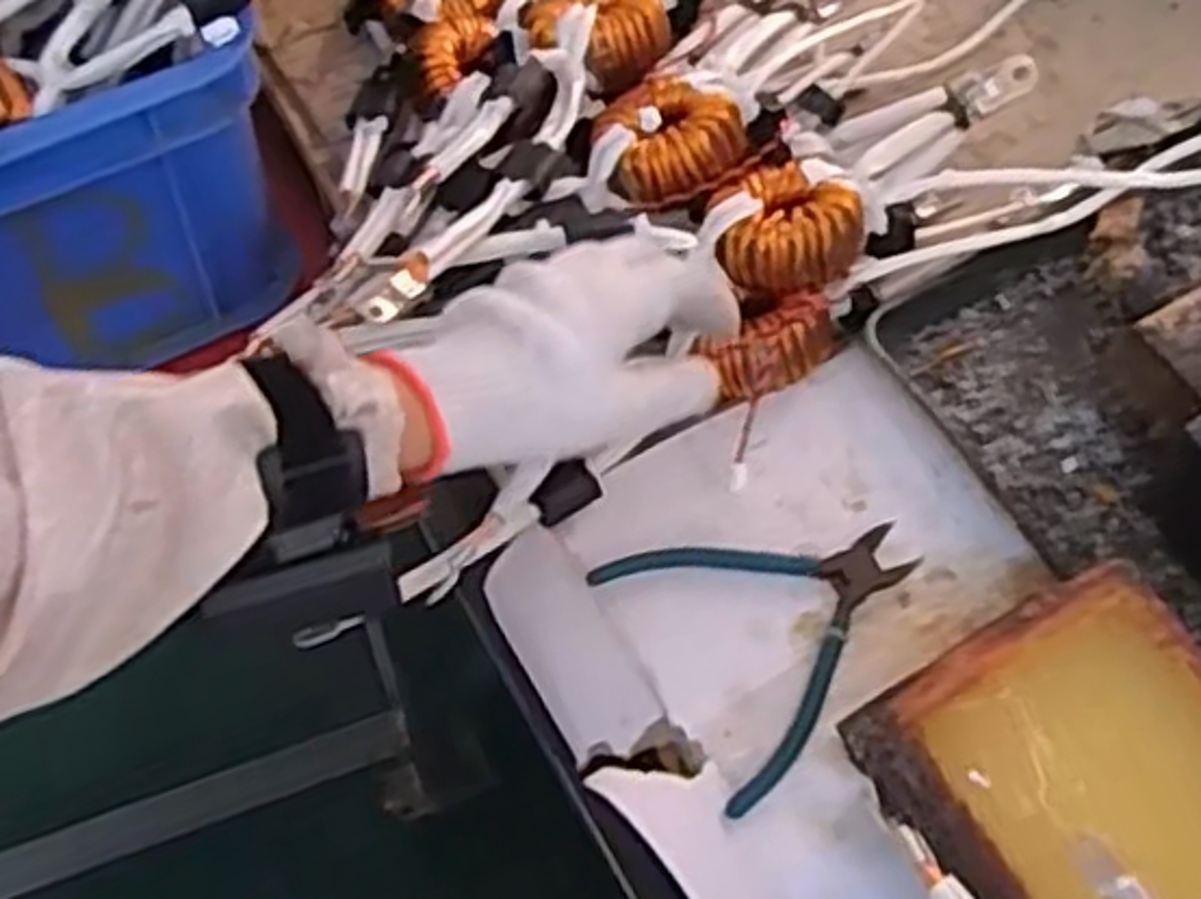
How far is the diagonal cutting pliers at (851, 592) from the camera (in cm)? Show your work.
Opposite edges: (891, 523), (727, 817)
Actual size across the view ~ 15.2 cm
Apparent size = sqrt((891 - 727)**2 + (817 - 523)**2) = 337 px
Focal length ~ 1320 px
Distance from the camera = focal length * actual size / apparent size = 1320 * 15.2 / 337 = 59.5 cm
